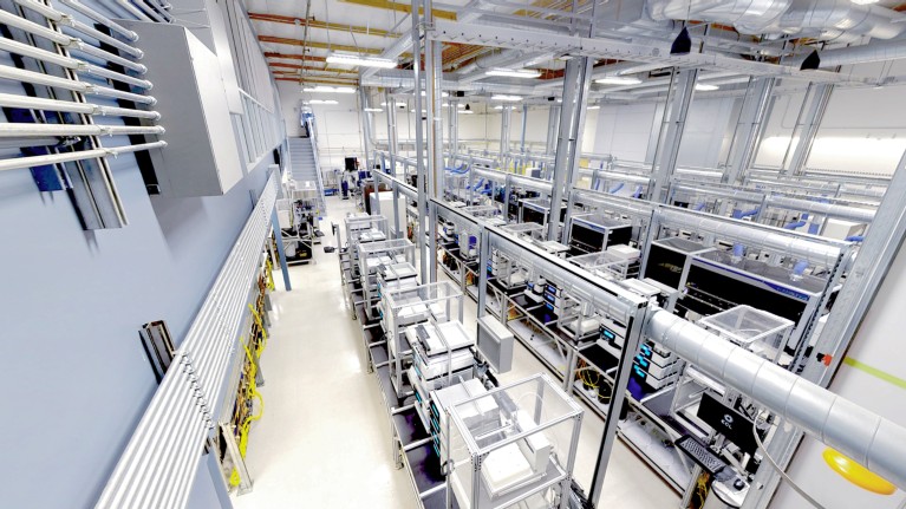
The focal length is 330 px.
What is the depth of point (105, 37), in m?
1.250
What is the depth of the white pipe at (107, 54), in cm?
125.9
